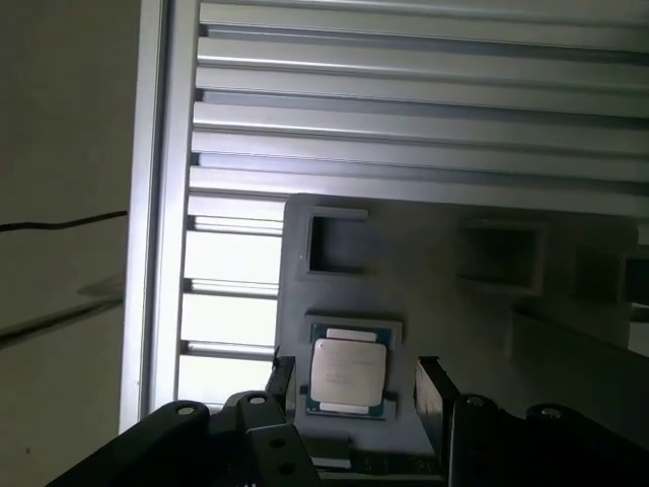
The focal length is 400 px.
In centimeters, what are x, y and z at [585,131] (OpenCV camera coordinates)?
(16.1, -7.3, 24.6)

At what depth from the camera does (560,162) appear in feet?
0.811

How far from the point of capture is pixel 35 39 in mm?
1036

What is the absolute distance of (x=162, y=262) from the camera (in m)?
0.252

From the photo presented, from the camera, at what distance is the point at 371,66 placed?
0.246 metres

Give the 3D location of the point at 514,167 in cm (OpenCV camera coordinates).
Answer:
(11.8, -5.0, 24.8)

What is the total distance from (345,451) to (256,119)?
0.680ft

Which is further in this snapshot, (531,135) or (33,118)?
(33,118)

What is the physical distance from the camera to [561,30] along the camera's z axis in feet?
0.799

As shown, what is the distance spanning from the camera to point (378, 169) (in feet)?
0.817

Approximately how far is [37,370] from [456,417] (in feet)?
4.282

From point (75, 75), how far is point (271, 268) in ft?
3.624

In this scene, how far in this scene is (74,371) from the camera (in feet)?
3.537

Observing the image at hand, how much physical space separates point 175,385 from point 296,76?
0.209 meters

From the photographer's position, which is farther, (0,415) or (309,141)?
(0,415)

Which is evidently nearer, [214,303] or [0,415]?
[214,303]

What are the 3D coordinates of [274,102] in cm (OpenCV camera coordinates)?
(-3.2, -9.0, 24.9)

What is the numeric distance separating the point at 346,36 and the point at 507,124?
11.4cm

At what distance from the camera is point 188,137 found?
0.249 meters

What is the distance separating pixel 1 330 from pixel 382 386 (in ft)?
4.074

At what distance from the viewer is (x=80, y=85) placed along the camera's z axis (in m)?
1.039
